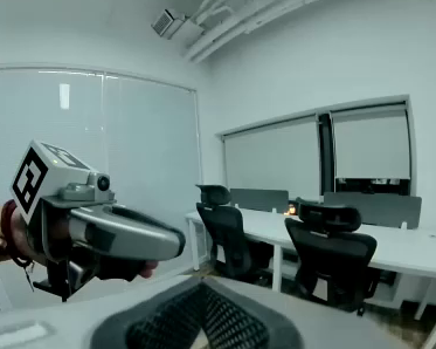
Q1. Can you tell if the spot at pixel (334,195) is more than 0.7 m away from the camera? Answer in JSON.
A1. {"result": true}

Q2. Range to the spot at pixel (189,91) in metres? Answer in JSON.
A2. {"result_m": 2.25}

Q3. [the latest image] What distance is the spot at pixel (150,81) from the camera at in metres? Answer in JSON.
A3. {"result_m": 1.86}

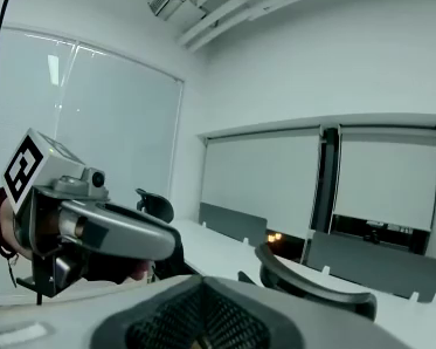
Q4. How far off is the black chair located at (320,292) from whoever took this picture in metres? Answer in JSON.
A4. {"result_m": 0.28}

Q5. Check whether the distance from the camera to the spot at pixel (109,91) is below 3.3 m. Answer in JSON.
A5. {"result": true}

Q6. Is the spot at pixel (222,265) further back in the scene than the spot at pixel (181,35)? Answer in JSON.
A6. {"result": false}

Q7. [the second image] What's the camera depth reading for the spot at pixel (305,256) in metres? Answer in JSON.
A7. {"result_m": 1.26}

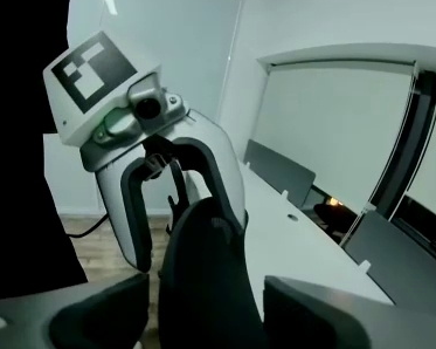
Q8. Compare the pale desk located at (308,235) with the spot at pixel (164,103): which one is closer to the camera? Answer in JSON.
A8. {"result": "spot at pixel (164,103)"}

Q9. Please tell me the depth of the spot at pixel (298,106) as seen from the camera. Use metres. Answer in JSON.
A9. {"result_m": 1.35}

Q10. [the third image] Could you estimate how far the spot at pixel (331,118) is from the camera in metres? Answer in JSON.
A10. {"result_m": 1.08}

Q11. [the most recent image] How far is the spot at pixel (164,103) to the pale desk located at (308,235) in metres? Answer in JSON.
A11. {"result_m": 0.96}

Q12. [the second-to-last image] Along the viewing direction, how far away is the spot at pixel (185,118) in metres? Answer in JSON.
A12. {"result_m": 2.01}

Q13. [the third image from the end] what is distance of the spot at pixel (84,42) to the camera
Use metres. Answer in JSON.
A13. {"result_m": 1.33}

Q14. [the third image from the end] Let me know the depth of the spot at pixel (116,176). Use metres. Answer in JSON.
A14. {"result_m": 1.62}

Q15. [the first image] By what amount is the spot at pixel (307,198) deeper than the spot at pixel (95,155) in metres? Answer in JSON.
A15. {"result_m": 0.35}

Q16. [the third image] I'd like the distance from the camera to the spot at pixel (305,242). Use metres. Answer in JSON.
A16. {"result_m": 0.80}

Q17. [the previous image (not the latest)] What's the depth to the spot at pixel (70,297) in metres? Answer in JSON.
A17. {"result_m": 1.09}

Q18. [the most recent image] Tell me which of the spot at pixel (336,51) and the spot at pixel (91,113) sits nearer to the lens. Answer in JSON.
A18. {"result": "spot at pixel (91,113)"}

